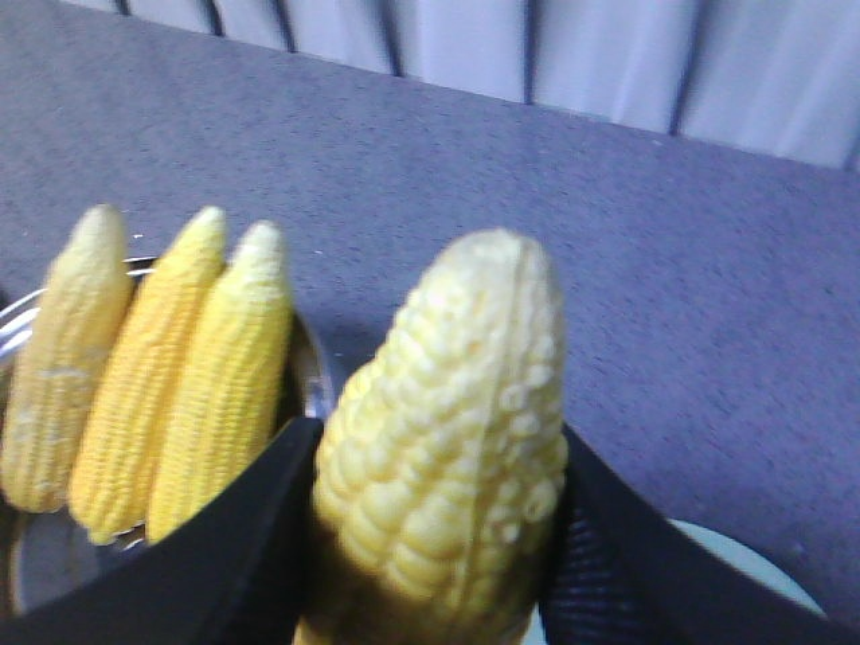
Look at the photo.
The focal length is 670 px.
<question>Give the two-axis move, ignoring depth, that centers the gripper on the corn located at (444, 450). Answer in millimeters. Return JSON. Positive means right and down.</question>
<answer>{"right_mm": 1, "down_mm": -22}</answer>
